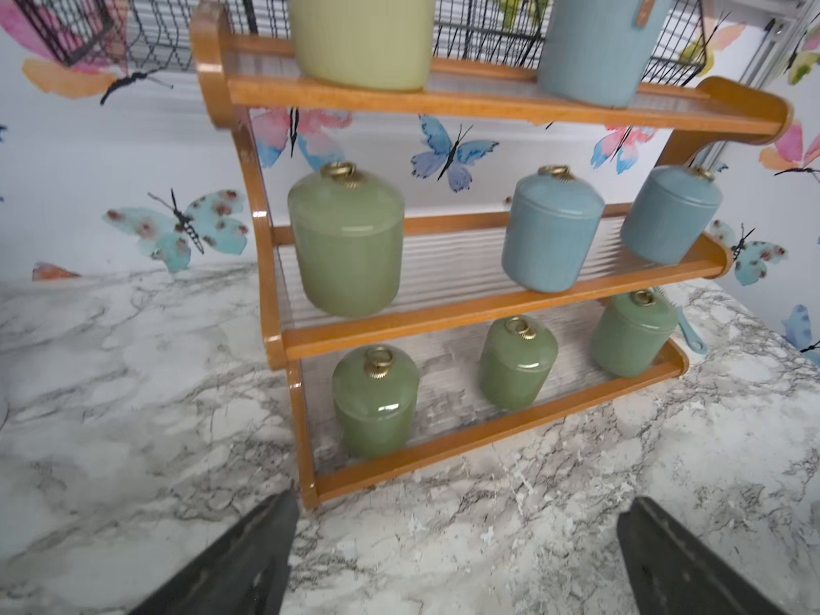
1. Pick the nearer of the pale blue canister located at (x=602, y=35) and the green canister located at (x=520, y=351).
Between the green canister located at (x=520, y=351) and the pale blue canister located at (x=602, y=35), the nearer to the camera turns out to be the pale blue canister.
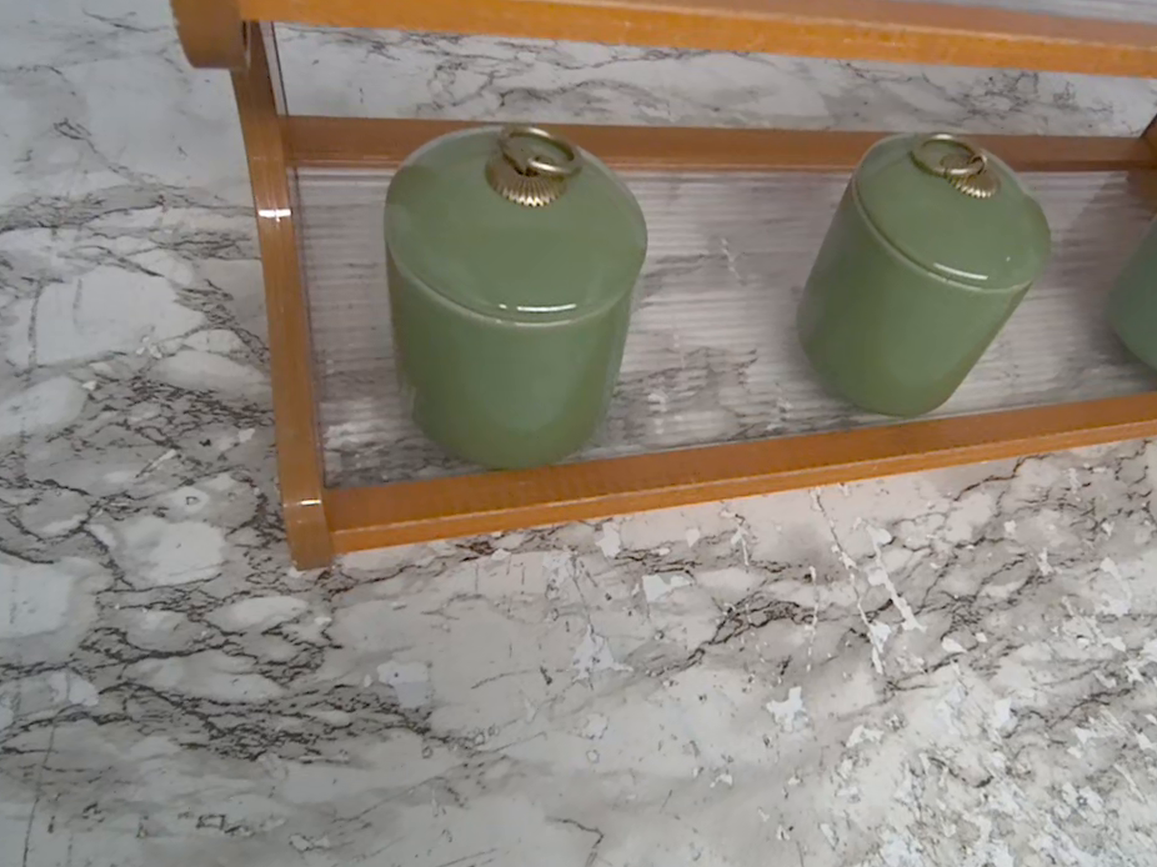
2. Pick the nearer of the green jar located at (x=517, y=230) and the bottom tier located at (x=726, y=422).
Between the bottom tier located at (x=726, y=422) and the green jar located at (x=517, y=230), the nearer to the camera turns out to be the green jar.
